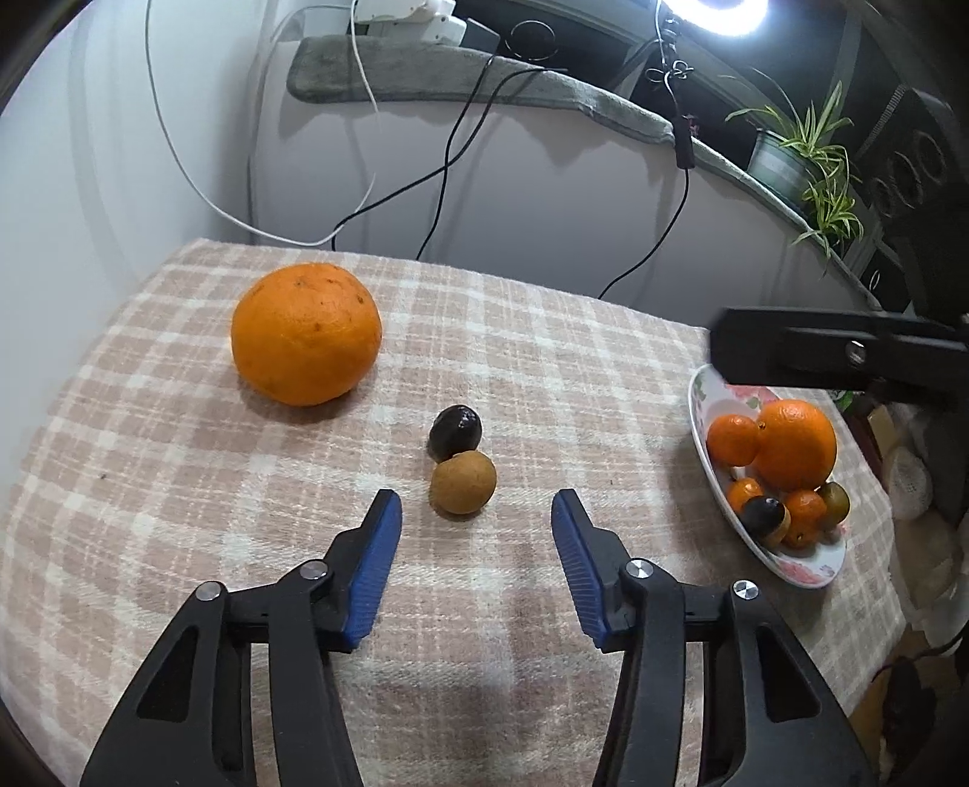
Which vertical edge of the picture, right or left, is furthest from the cloth seen at (x=163, y=479)? -> Right
Pulling the cloth seen at (x=163, y=479) toward the side edge of the photo it's farthest from: left or right? -> Right
Which side of the large orange seen at (x=307, y=329), left or right from the camera's view, is farther from the small dark fruit seen at (x=455, y=433) for a hand to reach in? -> Left
Suppose the camera were aimed squarely at the large orange seen at (x=307, y=329). Which way, right or left, should it pan to center the small brown fruit seen at (x=462, y=482)? -> Right
